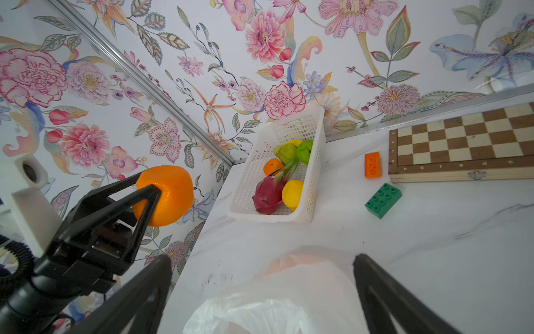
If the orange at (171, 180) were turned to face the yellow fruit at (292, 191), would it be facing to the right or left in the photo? right
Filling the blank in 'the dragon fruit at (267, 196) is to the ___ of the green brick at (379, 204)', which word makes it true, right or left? left
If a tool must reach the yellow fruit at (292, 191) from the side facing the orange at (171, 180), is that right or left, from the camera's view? left
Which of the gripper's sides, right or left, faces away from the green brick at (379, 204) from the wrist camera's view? left
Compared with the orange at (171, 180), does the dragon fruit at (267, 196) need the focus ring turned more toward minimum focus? no
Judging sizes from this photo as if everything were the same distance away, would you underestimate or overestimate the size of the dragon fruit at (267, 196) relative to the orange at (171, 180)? underestimate
